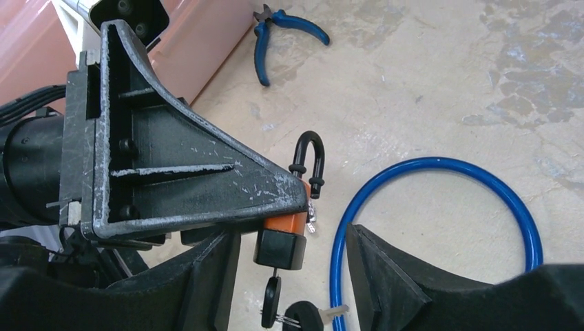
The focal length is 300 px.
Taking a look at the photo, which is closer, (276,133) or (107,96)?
(107,96)

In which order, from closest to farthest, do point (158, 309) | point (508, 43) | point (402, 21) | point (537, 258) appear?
point (158, 309) < point (537, 258) < point (508, 43) < point (402, 21)

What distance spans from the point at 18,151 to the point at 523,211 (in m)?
0.351

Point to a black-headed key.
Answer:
[271, 307]

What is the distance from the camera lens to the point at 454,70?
33.7 cm

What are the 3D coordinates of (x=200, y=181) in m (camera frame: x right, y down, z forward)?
(-0.043, 0.005, 0.131)

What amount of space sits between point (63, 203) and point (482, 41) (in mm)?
408

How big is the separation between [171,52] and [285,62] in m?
0.156

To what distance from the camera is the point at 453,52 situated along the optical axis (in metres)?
0.345

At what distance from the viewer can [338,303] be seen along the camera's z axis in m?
0.285

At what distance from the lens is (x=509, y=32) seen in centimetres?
32.9

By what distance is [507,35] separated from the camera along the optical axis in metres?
0.328

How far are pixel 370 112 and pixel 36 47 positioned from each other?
1.195ft

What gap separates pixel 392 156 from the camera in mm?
328

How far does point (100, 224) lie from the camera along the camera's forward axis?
0.361 feet

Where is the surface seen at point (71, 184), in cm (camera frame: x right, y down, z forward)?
(-9.4, 0.6, 12.2)

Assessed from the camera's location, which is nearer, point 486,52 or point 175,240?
point 486,52

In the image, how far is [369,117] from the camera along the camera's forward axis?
0.355m
